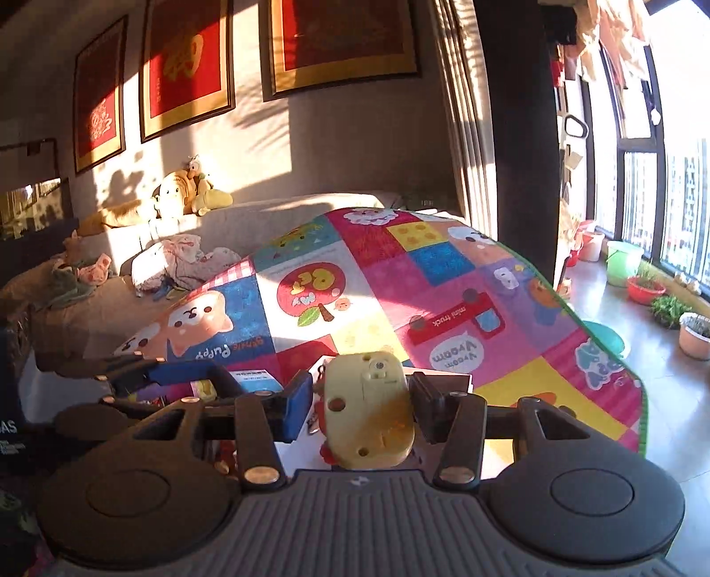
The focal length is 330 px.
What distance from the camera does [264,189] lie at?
4.999ft

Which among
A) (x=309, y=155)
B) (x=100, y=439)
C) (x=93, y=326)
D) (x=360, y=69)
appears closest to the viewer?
(x=100, y=439)

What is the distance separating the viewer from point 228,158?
150.1cm

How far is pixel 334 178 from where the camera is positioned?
144.8cm

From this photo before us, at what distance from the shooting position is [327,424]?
0.393 ft

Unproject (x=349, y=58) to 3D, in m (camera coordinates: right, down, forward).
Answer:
(-0.045, -1.080, 1.198)

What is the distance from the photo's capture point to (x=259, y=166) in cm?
148.9

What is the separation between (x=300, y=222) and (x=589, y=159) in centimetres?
342.8

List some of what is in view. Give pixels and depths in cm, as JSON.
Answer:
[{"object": "grey sofa", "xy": [266, 218], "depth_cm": 132.6}, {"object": "bright patchwork play mat", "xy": [400, 284], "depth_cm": 58.9}, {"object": "yellow plastic toy", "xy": [368, 413], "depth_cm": 12.3}]

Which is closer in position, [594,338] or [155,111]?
[594,338]

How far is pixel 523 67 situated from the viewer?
0.839 meters

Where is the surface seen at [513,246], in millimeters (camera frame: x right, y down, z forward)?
(560, -191, 1105)

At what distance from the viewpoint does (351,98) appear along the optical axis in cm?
129.2

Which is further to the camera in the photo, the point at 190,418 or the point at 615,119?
the point at 615,119

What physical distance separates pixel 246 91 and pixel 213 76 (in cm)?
24.0

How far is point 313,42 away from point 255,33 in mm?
349

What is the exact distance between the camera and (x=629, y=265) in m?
1.882

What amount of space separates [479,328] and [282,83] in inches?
56.61
